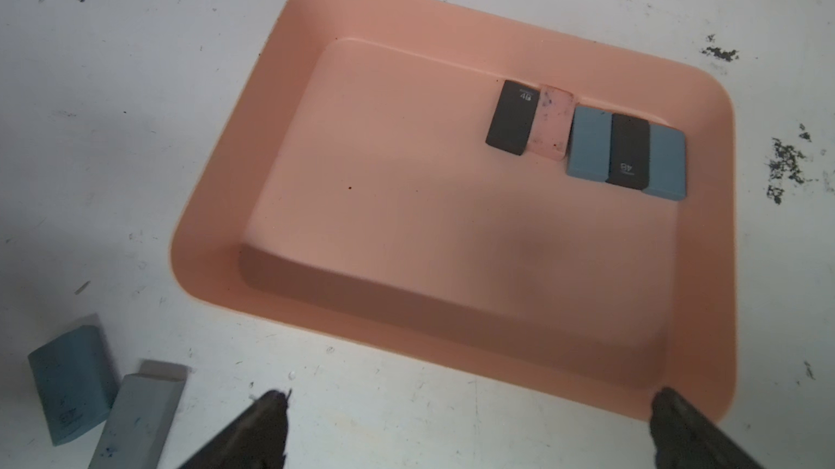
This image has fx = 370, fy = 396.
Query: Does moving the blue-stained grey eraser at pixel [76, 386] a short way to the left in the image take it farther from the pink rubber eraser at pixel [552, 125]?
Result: Yes.
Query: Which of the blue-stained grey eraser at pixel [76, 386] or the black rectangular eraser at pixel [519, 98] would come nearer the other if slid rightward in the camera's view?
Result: The blue-stained grey eraser.
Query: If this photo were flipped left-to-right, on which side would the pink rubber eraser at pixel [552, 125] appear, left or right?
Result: Left.
